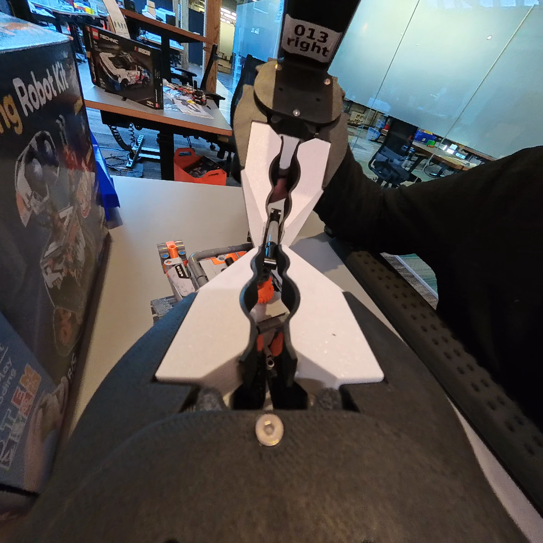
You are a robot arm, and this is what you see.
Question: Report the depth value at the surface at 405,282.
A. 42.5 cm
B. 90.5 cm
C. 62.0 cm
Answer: A

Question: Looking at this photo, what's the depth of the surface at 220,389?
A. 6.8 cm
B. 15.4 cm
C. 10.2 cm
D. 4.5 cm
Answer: A

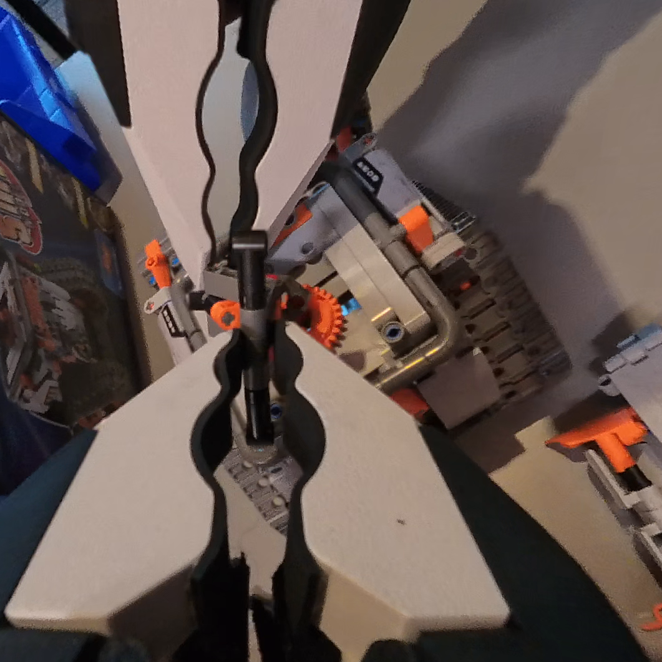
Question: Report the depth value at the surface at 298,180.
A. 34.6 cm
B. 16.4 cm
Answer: B

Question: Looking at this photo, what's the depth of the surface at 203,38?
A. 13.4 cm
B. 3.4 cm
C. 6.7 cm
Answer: A

